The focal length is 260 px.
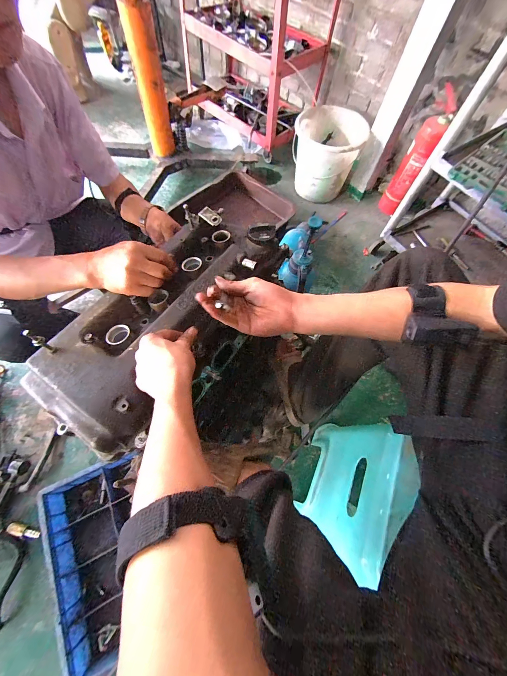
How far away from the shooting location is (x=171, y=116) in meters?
1.312

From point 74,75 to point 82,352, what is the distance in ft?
6.976

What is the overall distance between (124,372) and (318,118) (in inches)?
62.56

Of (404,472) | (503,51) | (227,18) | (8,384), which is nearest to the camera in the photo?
(404,472)

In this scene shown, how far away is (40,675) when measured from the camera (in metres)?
0.640

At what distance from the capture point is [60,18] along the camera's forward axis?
1341 mm

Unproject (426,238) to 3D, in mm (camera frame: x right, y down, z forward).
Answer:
(800, -462, 1206)

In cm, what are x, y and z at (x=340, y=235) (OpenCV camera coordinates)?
(45.0, -53.2, 135.0)

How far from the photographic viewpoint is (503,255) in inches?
47.90

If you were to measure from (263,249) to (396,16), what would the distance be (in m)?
1.567

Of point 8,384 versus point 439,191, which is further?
point 439,191

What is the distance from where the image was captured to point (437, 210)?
1319mm

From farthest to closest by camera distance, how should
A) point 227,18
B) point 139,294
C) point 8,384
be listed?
point 227,18 → point 8,384 → point 139,294

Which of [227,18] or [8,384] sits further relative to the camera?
[227,18]

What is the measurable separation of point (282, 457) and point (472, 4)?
1.744m

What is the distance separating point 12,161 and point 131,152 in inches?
42.08

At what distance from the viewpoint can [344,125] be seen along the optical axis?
1.363 m

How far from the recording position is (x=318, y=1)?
4.188 feet

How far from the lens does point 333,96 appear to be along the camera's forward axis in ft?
4.926

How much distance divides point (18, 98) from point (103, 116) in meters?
1.582

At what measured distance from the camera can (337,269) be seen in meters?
1.259

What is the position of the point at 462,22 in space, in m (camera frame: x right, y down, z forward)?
(0.798, -1.203, 0.994)

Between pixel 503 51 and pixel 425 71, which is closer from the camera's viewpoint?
pixel 503 51
